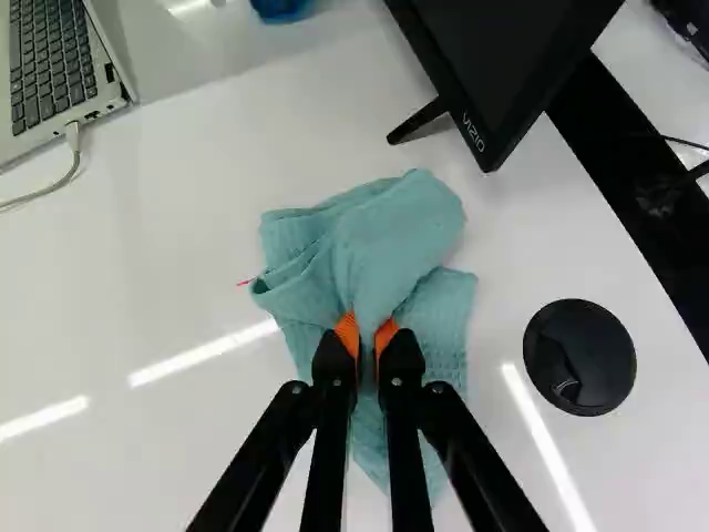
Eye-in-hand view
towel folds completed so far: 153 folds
- In this image, which is closer: the monitor near (510, 57) or the round black desk insert near (578, 355)?
- the monitor
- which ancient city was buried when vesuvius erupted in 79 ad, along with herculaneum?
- pompeii
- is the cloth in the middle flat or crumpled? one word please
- crumpled
- Give an estimate of the distance between the towel near (388, 245) and the monitor near (510, 57). Give it in inches.
- 4.8 inches
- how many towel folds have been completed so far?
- 153 folds
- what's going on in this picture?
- a black gripper with orange tips is holding a teal cloth on a shiny white table, with a laptop and a vizio screen nearby.
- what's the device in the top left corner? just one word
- laptop
- How far off is the towel near (388, 245) from whoever took this picture (inches)?
- 6.8 inches
